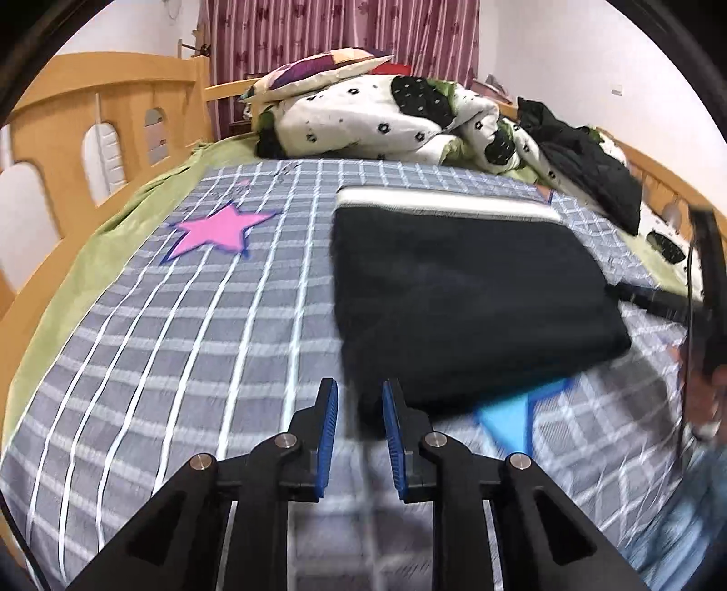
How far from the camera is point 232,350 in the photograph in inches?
8.00

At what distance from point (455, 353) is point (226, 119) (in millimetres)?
2425

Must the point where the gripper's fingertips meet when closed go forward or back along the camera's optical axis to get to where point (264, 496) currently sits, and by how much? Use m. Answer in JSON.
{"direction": "back", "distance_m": 0.077}

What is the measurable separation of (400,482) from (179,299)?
0.27 metres

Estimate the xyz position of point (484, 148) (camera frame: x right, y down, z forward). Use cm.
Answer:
(33.2, -43.9, 58.7)

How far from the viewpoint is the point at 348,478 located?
137mm

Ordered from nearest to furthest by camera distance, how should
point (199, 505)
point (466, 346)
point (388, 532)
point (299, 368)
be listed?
point (199, 505)
point (388, 532)
point (466, 346)
point (299, 368)

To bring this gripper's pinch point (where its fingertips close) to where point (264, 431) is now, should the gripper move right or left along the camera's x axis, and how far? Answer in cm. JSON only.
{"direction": "left", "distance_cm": 5.8}

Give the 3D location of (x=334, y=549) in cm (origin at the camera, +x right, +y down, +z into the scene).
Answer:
(-1.2, 11.8, 10.4)

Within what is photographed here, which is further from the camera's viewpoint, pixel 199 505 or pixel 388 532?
pixel 388 532

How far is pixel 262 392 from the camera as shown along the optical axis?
0.585 ft

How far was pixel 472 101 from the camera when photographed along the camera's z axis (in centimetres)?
50.8

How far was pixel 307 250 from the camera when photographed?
1.017 ft

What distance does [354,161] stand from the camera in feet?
1.75

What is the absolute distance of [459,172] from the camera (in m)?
0.56

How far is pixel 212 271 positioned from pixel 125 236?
9.70 inches

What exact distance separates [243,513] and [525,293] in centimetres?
25.8

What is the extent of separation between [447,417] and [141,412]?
0.22m

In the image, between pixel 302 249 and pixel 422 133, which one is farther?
pixel 422 133

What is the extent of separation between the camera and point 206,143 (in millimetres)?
764

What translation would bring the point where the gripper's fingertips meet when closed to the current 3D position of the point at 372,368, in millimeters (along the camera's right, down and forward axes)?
(9, -3, 38)

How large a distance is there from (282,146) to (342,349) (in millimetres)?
621

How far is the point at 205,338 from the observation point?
0.21m

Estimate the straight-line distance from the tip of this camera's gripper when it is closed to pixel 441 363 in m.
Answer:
0.06

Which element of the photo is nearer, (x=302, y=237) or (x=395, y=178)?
(x=302, y=237)

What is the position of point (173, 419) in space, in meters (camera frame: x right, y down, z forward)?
(-0.127, 0.071, 0.153)

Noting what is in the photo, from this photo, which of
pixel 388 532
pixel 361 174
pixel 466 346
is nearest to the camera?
pixel 388 532
